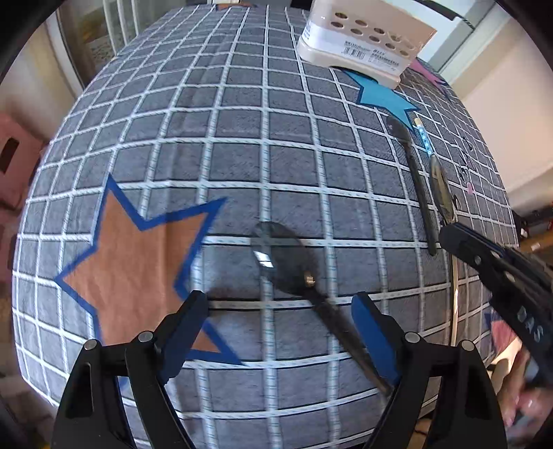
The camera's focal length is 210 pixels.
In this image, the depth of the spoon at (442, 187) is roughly 19 cm.
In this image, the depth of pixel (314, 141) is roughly 16 cm.
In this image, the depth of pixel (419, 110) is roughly 23 cm.
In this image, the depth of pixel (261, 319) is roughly 12 cm.
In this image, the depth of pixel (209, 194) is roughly 13 cm.
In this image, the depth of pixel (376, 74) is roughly 21 cm.
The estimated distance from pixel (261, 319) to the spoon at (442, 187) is 23 cm.
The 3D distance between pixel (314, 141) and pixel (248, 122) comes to 6 cm.
